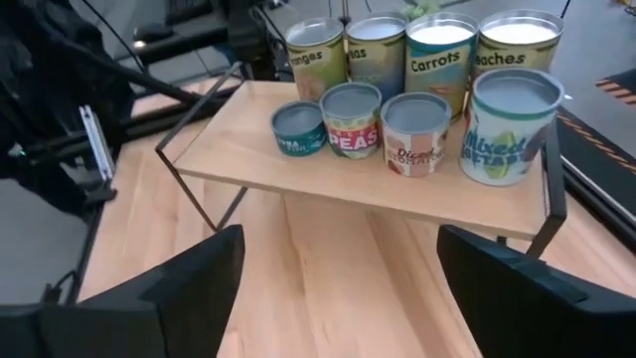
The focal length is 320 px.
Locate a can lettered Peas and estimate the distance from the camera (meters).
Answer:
[350,117], 0.311 meters

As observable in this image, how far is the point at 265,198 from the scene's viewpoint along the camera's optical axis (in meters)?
0.54

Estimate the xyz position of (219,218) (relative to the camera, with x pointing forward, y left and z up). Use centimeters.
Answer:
(52.5, 15.8, -6.1)

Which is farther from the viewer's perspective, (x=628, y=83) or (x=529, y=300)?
(x=628, y=83)

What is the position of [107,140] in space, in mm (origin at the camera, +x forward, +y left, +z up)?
(701, 456, 89)

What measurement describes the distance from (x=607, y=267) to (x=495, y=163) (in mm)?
233

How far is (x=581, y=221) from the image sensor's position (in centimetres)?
41.1

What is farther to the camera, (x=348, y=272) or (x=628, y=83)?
(x=628, y=83)

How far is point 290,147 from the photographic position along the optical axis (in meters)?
0.36

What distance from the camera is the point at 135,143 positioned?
2.352 ft

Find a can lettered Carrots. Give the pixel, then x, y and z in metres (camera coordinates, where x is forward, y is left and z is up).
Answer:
(436, 65), at (0.311, -0.118, 0.112)

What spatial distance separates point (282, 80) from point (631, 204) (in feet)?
2.06

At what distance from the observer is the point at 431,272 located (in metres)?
0.40

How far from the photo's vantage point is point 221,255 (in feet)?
0.28

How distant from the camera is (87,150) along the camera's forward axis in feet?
2.33

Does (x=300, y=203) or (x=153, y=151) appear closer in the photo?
(x=300, y=203)

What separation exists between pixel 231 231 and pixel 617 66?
2.66 meters

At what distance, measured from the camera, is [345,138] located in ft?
1.09

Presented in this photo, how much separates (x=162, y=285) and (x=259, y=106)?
0.41 meters
